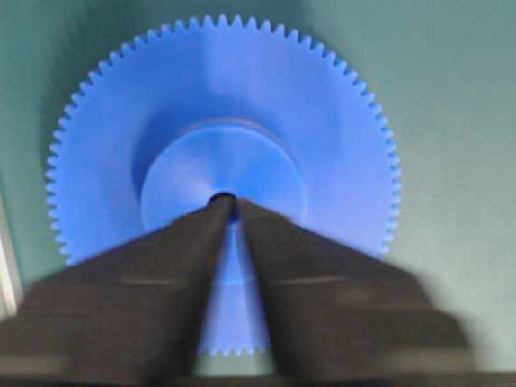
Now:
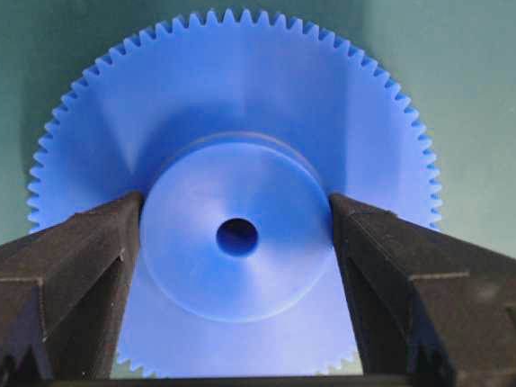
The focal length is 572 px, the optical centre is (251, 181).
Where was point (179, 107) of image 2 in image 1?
[167, 96]
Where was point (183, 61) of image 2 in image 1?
[167, 57]
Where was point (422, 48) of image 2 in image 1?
[367, 31]
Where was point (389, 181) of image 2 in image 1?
[351, 144]
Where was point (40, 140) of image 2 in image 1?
[55, 133]
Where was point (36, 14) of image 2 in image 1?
[45, 34]
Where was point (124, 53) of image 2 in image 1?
[118, 56]
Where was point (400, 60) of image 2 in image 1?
[350, 44]
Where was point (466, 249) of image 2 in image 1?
on the gripper
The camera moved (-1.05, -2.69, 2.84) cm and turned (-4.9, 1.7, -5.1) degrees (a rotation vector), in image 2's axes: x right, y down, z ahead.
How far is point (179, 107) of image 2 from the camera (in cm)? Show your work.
In image 1: (167, 96)
Lens distortion: small
With the camera's turn undone = (167, 96) rotated by (4.9, -1.7, 5.1) degrees = (158, 37)
Parallax in y = 37 - 107 = -70 px
Pixels from centre = 37 - 181 = -144 px
Depth = (focal length * move down - pixels from centre * move ahead) / parallax = (572 * (-2.69) - (-144) * 2.84) / (-70) = (-1538.68 - (-408.96)) / (-70) = -1129.72 / (-70) = 16.1 cm
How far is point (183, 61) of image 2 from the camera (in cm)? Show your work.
In image 1: (167, 57)
Lens distortion: small
With the camera's turn undone = (167, 57) rotated by (4.9, -1.7, 5.1) degrees = (161, -4)
Parallax in y = -4 - 61 = -65 px
Pixels from centre = -4 - 181 = -185 px
Depth = (focal length * move down - pixels from centre * move ahead) / parallax = (572 * (-2.69) - (-185) * 2.84) / (-65) = (-1538.68 - (-525.4)) / (-65) = -1013.28 / (-65) = 15.6 cm
